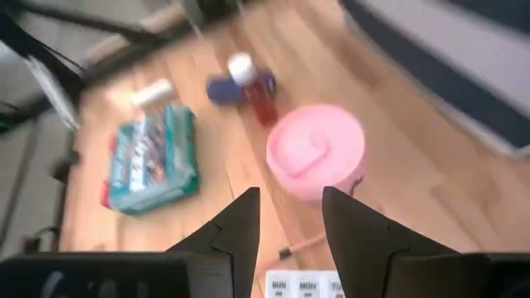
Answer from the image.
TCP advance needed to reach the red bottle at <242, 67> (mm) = 227
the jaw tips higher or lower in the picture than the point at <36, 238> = higher
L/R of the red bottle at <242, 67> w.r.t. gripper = left
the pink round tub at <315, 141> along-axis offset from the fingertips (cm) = 13.9
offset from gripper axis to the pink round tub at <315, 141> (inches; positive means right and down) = [1.4, 0.9]
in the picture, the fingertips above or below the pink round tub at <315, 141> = below
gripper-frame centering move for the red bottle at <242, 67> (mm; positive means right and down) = [-38, -37]
